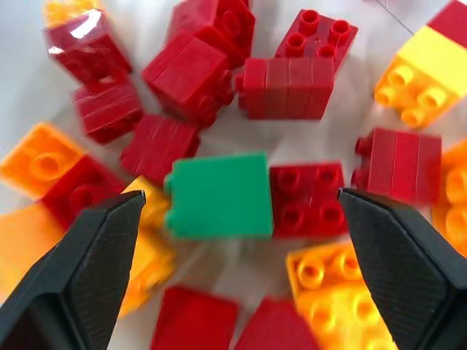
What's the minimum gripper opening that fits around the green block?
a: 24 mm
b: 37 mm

b

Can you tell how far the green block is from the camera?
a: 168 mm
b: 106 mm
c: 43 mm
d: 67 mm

b

